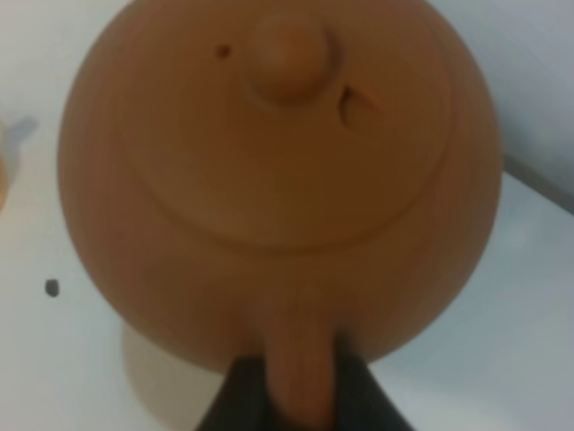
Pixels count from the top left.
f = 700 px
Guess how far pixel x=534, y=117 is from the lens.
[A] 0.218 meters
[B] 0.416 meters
[B] 0.416 meters
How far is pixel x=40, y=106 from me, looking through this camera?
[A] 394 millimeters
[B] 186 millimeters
[A] 394 millimeters
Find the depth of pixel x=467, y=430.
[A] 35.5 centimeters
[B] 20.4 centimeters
[A] 35.5 centimeters
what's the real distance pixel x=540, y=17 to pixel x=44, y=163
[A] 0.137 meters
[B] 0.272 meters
[B] 0.272 meters
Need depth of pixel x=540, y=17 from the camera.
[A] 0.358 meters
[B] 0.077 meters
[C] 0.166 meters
[A] 0.358 meters
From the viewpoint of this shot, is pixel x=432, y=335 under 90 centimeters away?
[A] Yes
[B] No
[A] Yes
